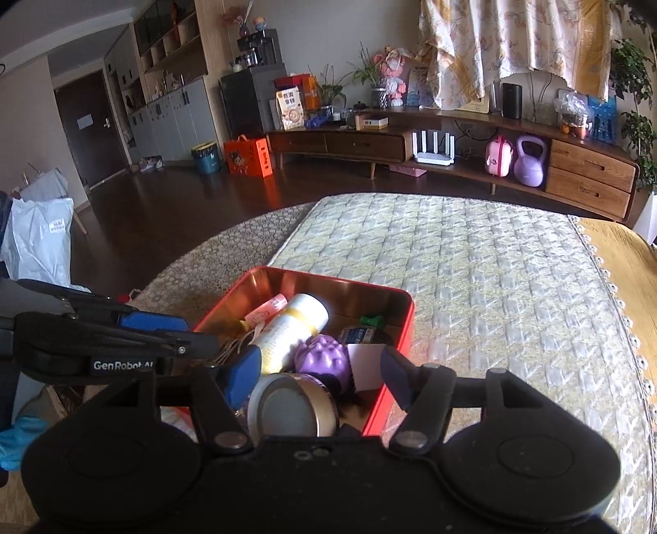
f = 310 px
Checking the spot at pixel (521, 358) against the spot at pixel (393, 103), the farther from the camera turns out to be the spot at pixel (393, 103).
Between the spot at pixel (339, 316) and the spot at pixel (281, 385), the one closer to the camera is the spot at pixel (281, 385).
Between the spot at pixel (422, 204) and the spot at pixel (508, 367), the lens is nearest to the spot at pixel (508, 367).
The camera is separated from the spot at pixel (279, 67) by 79.9 inches.
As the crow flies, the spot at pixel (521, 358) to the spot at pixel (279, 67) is 102.1 inches.
